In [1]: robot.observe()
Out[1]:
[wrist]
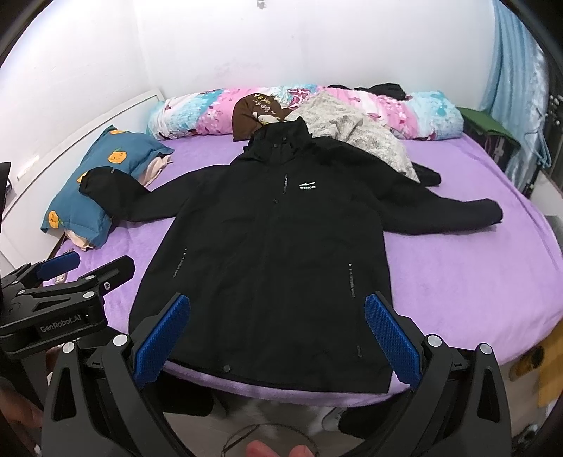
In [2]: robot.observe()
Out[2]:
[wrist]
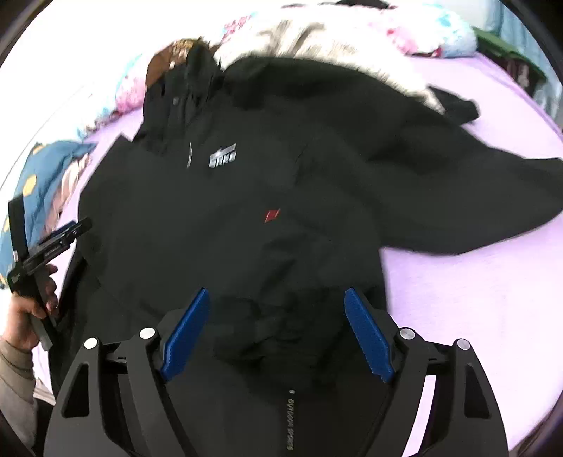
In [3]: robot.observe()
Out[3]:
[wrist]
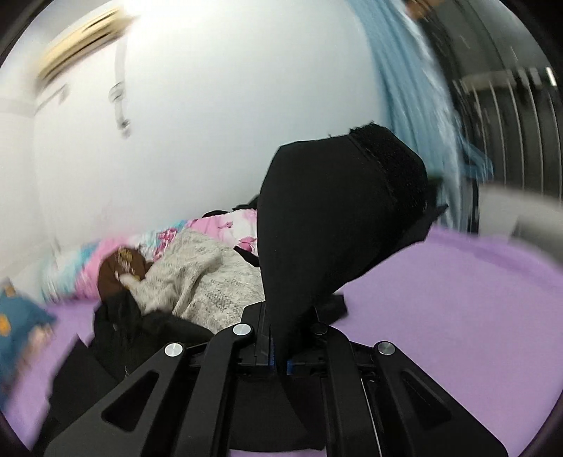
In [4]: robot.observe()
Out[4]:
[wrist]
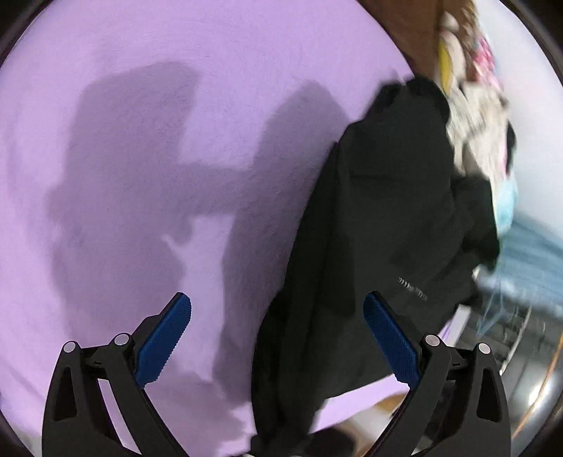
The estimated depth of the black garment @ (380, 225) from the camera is 19.2 centimetres.
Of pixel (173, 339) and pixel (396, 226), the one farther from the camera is pixel (396, 226).
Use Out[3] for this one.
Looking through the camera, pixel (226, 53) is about 92.4 centimetres away.
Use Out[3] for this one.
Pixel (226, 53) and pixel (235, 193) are 89.3 centimetres apart.
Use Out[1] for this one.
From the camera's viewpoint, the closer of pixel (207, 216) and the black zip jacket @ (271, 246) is the black zip jacket @ (271, 246).
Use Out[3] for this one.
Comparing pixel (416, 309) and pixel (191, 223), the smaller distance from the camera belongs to pixel (416, 309).
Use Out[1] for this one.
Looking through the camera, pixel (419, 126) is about 85.3 centimetres away.
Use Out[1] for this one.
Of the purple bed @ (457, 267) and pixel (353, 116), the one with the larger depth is pixel (353, 116).
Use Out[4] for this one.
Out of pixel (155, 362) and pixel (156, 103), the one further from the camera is pixel (156, 103).
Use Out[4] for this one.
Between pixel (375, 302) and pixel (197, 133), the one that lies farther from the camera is pixel (197, 133).
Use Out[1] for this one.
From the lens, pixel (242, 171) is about 69.7 centimetres away.
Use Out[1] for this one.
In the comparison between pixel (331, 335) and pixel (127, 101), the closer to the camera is pixel (331, 335).
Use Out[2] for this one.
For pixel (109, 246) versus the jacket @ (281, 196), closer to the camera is the jacket @ (281, 196).
